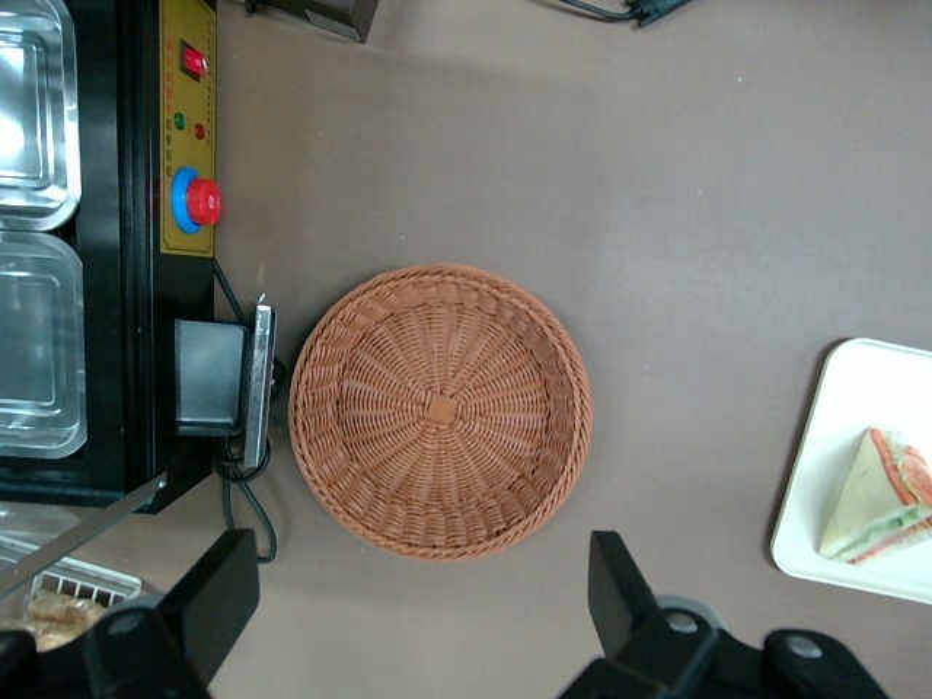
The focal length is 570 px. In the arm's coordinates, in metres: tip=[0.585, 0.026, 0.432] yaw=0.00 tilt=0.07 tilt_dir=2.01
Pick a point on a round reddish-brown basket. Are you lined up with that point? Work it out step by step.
Round reddish-brown basket: at (441, 411)
Going straight down, the gripper lands at: (466, 365)
Offset right in the picture ≈ -0.026 m
Offset up in the picture ≈ -0.048 m
Picture right, in the arm's axes = (cos(yaw), sin(yaw)) = (cos(0.00), sin(0.00)) = (1.000, 0.000)
Picture up, in the arm's axes = (-sin(yaw), cos(yaw)) = (0.000, 1.000)
Move = offset right × picture right + offset up × picture up = -0.026 × (1.000, 0.000) + (-0.048) × (0.000, 1.000) = (-0.026, -0.048) m
New position = tip + move = (0.585, 0.026) + (-0.026, -0.048) = (0.559, -0.022) m
Distance to move = √((-0.026)² + (-0.048)²) = 0.055 m
Lined up (within 0.02 m)? 0.055 ≥ 0.02, so no
